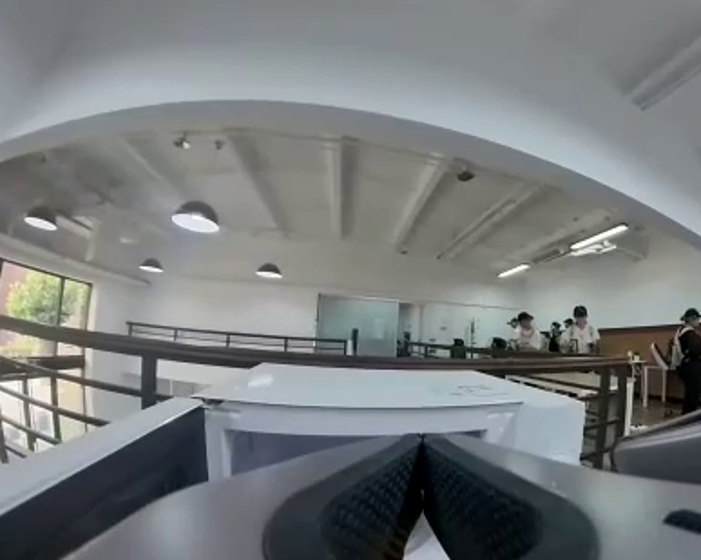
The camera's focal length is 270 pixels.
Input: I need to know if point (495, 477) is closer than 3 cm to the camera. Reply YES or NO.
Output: NO
